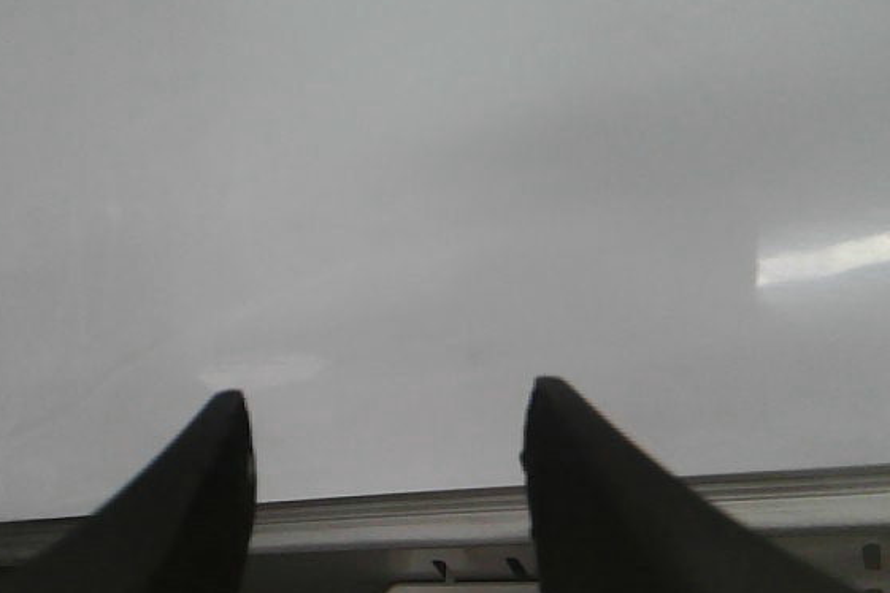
Is the gap between the fingertips and the whiteboard seen at (367, 146) smaller than 3.4 inches?
=> No
